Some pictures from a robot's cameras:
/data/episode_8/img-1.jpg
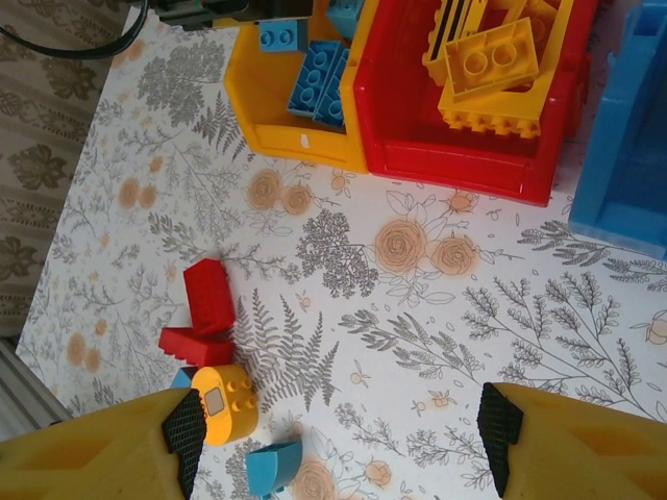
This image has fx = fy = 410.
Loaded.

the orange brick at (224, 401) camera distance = 32.3 cm
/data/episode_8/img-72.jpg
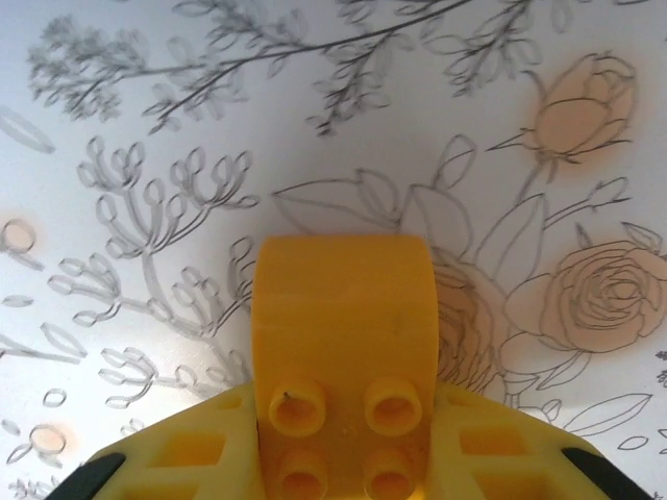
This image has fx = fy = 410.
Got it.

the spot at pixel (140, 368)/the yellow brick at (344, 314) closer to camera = The yellow brick at (344, 314)
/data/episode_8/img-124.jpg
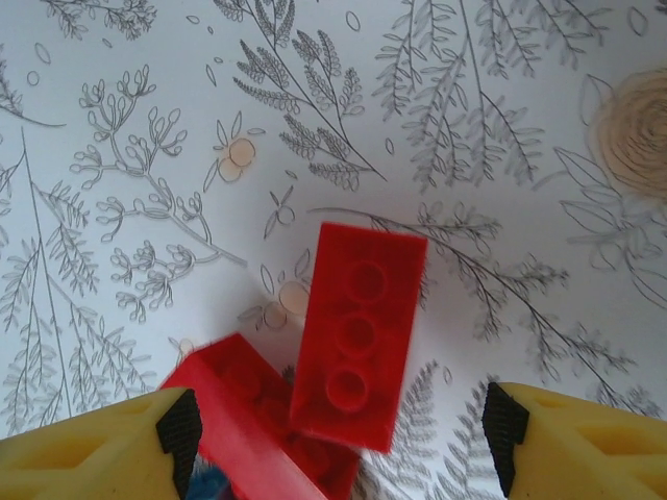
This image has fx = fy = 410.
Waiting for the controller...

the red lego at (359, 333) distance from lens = 11.9 cm
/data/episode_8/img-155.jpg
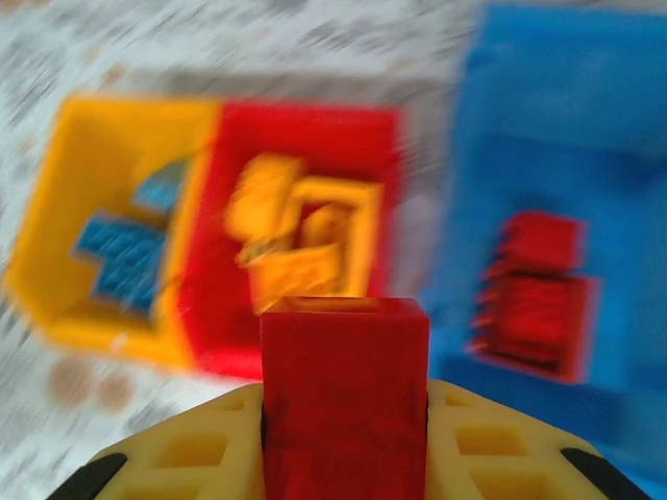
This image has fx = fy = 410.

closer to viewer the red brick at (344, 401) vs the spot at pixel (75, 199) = The red brick at (344, 401)
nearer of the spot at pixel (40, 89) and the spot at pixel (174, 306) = The spot at pixel (174, 306)
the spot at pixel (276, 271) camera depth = 25.3 cm
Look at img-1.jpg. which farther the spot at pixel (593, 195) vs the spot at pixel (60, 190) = The spot at pixel (60, 190)
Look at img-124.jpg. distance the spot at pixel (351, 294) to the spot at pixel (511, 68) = 9.1 cm
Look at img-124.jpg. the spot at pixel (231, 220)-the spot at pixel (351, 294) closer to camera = The spot at pixel (351, 294)
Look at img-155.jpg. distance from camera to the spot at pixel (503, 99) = 27.0 cm
